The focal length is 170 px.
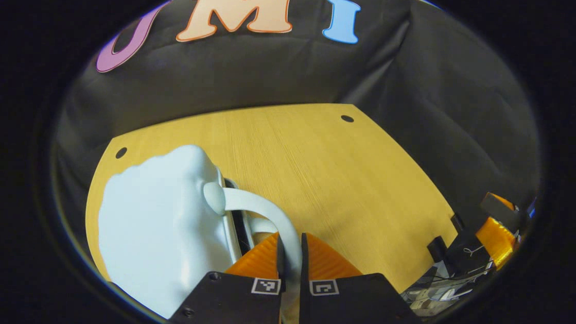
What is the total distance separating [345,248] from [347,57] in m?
0.713

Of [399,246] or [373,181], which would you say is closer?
[399,246]

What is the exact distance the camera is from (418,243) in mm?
264

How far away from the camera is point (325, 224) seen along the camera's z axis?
296 mm

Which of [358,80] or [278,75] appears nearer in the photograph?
[278,75]

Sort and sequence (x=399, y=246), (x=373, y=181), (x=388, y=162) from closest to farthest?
(x=399, y=246)
(x=373, y=181)
(x=388, y=162)

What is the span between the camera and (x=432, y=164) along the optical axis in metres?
0.669

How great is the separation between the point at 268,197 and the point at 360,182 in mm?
229

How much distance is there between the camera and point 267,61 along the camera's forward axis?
44.4cm

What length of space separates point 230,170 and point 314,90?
0.486m

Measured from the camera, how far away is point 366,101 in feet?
2.296

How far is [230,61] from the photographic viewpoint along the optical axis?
0.396 m

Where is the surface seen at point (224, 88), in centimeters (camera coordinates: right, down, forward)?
(-21.4, -27.9, 47.5)

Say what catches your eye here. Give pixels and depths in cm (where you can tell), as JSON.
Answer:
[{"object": "pale blue hard-shell suitcase", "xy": [162, 227]}, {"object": "table", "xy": [327, 175], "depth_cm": 38.9}]

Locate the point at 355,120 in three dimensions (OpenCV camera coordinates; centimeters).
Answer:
(27.6, -19.9, 62.2)

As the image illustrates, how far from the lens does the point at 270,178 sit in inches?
14.38

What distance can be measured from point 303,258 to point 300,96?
645 mm

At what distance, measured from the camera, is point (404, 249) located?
0.846 feet
